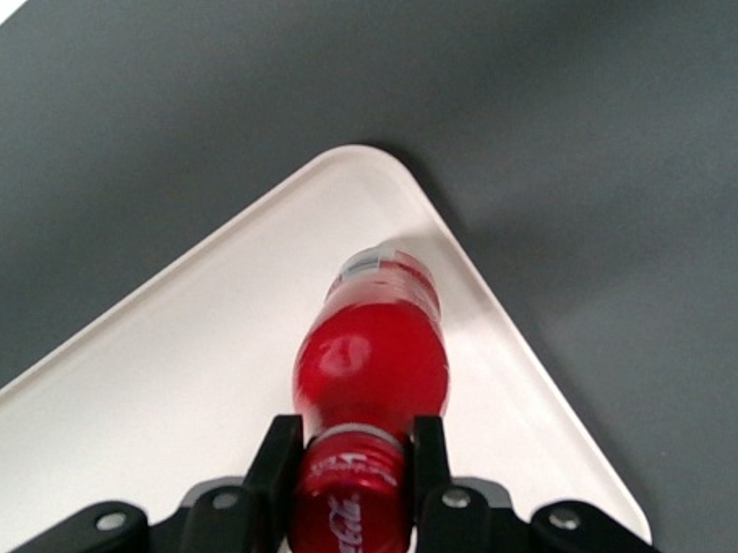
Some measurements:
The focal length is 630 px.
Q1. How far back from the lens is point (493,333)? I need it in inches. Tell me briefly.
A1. It's about 12.2 inches away.

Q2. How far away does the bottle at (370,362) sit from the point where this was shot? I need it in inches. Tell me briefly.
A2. It's about 6.6 inches away.

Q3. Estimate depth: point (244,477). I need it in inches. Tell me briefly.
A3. 5.0 inches or so.

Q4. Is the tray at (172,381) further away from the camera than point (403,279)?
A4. Yes

